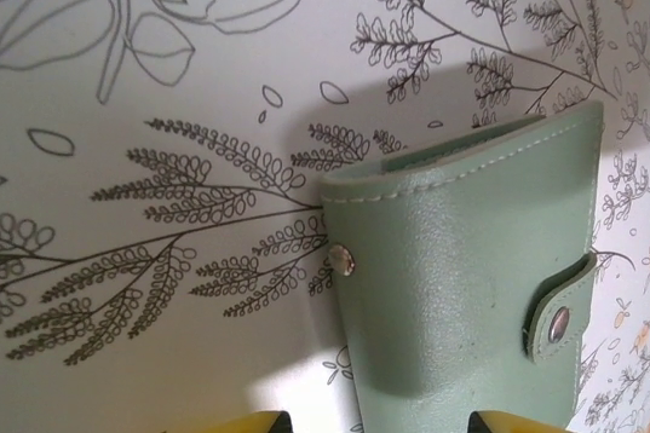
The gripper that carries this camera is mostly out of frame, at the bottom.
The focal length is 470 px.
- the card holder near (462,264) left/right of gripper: Right.
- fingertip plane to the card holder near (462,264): 16mm.
